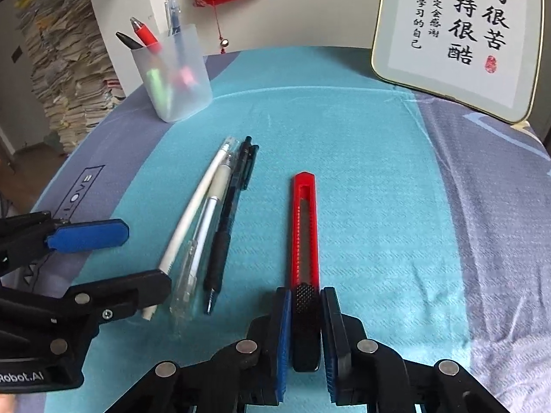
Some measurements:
Prompt: Does the red utility knife @ [305, 240] measure wider than 3 centimetres across? (yes/no)
Response: No.

Prompt: what depth is the red utility knife @ [305, 240] at
Report lengths in cm.
Response: 14.7 centimetres.

